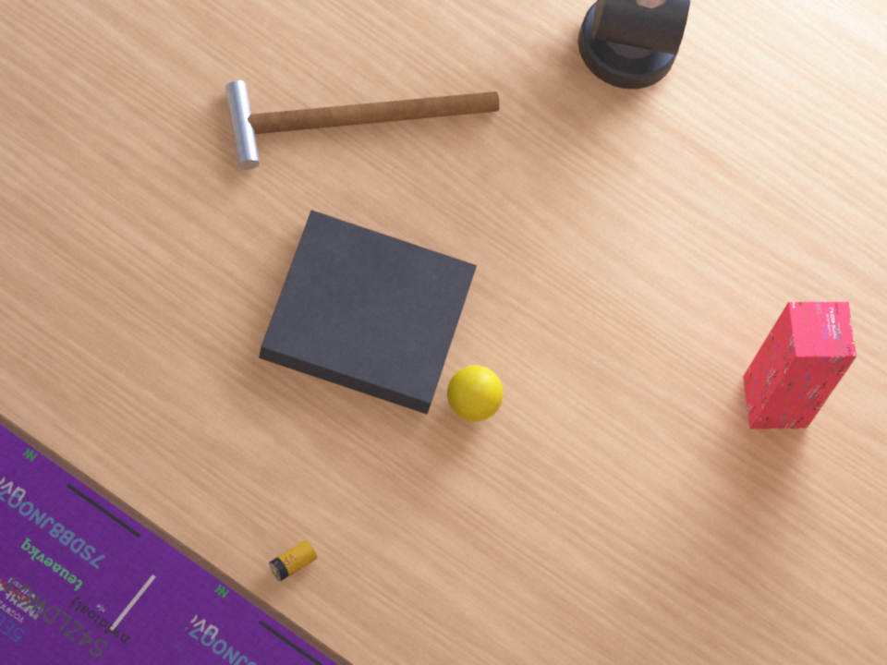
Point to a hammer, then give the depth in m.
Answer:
(338, 115), 3.386 m

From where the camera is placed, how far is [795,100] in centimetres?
351.7

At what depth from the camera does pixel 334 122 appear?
3.388m

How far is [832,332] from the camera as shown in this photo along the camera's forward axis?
3.140m

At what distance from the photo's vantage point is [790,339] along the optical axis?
3141 millimetres

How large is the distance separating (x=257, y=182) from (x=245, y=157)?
0.037 metres

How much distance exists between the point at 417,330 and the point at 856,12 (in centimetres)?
77.2

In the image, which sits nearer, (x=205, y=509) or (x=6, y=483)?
(x=205, y=509)

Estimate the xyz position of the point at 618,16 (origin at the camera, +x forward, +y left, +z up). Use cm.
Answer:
(338.2, -21.6, 39.0)

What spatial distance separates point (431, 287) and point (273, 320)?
19.8 cm

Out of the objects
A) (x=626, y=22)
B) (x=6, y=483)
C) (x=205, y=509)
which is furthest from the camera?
(x=6, y=483)

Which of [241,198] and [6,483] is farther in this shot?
[6,483]

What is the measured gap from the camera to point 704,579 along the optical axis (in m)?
3.229

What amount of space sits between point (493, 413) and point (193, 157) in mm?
495

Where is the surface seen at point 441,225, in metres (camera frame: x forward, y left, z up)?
(3.371, 0.003, 0.131)

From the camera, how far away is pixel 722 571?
10.618 ft

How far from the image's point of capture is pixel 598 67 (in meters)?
3.468

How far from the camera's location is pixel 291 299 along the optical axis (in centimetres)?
326.4
